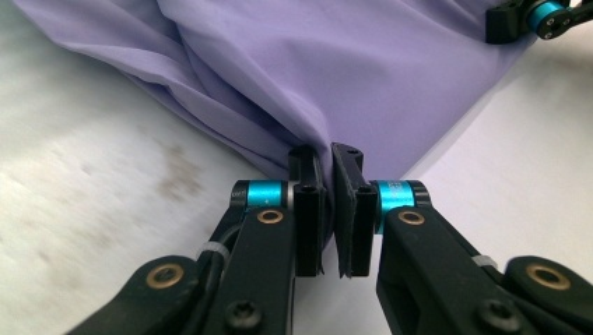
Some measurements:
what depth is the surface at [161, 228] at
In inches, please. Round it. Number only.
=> 4
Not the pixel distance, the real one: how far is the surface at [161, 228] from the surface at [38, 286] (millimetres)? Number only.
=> 34
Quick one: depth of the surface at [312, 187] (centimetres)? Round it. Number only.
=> 8
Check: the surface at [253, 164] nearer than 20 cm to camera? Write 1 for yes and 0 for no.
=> 1
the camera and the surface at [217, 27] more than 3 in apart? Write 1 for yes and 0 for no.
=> 1
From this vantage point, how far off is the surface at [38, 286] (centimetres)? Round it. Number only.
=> 8
